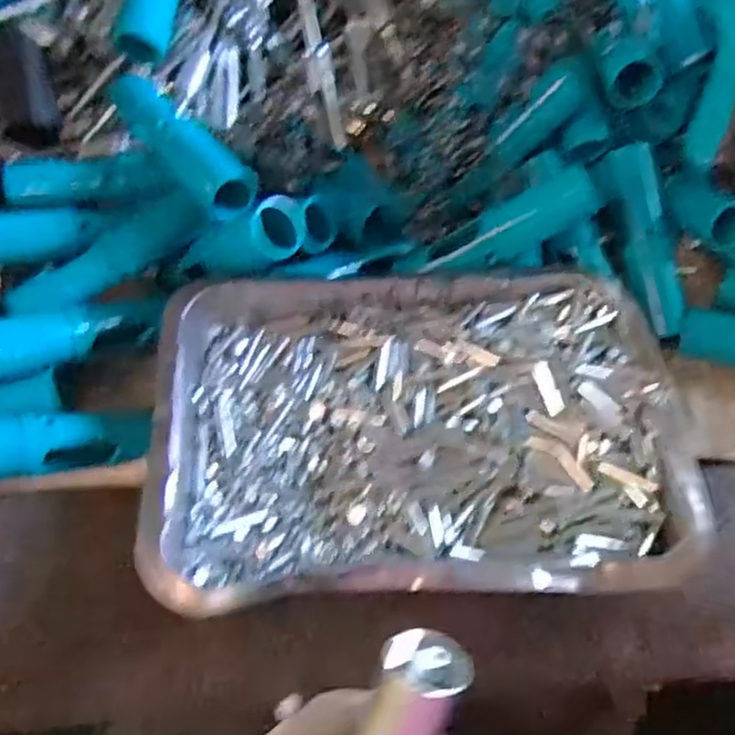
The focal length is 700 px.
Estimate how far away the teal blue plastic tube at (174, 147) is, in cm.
41.1
